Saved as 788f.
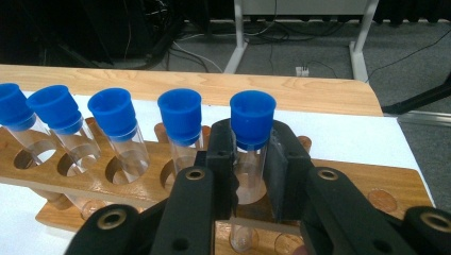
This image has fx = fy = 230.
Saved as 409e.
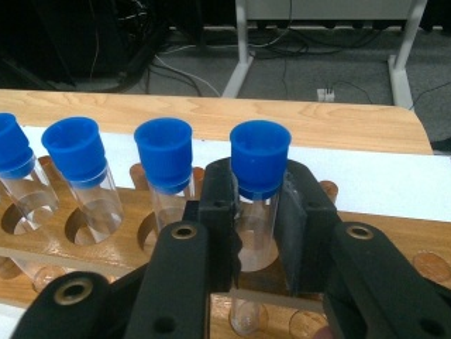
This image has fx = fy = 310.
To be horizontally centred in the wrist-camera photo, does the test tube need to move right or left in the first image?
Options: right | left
right
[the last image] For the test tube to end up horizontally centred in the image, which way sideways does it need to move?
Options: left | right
right
